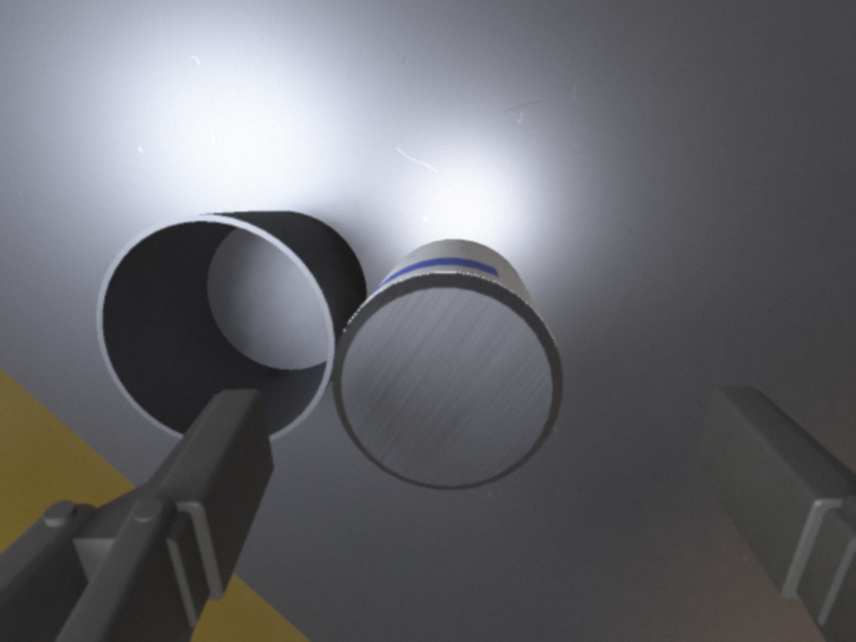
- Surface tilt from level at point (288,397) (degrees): 88
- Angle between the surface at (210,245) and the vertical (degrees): 3
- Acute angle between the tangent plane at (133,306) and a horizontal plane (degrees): 89
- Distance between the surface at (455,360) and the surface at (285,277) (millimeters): 138
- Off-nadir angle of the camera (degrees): 15
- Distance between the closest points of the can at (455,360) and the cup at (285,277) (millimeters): 4
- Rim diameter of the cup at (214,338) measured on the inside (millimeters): 85
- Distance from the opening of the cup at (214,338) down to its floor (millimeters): 79
